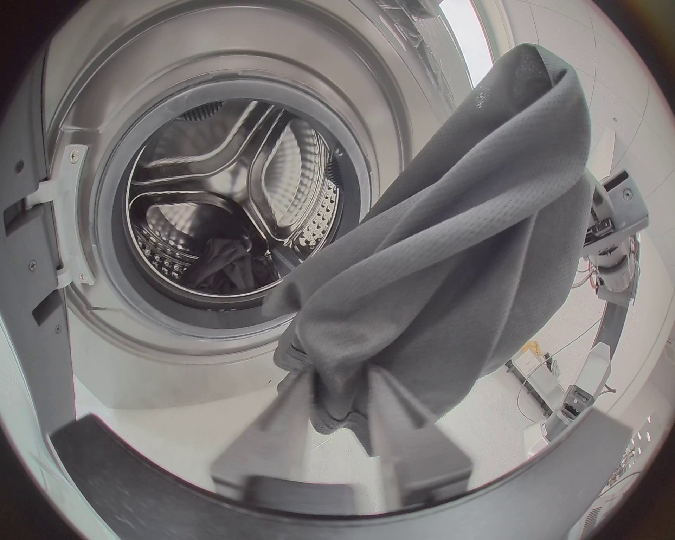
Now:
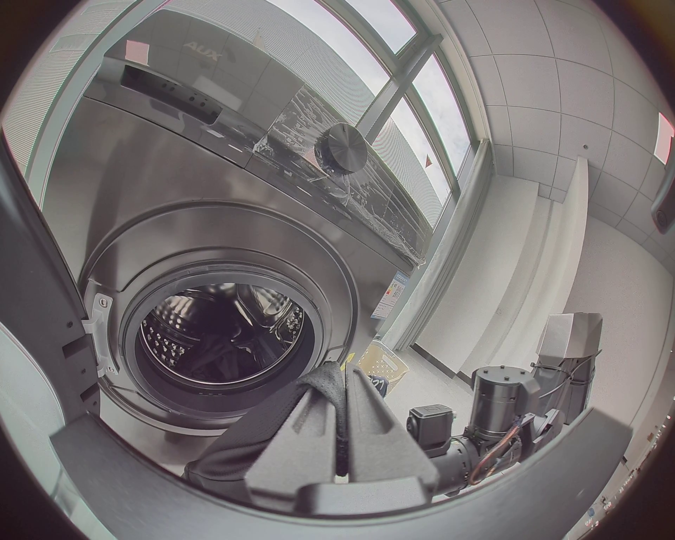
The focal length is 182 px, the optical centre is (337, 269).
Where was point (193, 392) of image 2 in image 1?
[199, 308]
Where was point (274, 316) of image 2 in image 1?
[290, 227]
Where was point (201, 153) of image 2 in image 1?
out of view
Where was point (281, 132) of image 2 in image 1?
out of view
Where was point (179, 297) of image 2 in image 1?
[178, 205]
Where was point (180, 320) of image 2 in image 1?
[181, 233]
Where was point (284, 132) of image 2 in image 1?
out of view
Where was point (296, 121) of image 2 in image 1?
out of view
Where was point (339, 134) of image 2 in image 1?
out of view
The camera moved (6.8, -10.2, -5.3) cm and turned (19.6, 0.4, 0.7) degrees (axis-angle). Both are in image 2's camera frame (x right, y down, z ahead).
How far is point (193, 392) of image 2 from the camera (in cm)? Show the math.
Match in image 1: (199, 308)
Lens distortion: too large to triangulate
Estimated depth ≈ 25.7 cm
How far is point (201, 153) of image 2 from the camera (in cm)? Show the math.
Match in image 1: out of view, so can't triangulate
Estimated depth ≈ 12.3 cm
